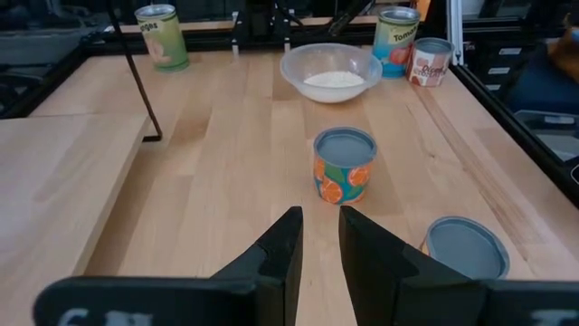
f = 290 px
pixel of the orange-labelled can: [344, 163]
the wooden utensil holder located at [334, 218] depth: no wooden utensil holder in this image
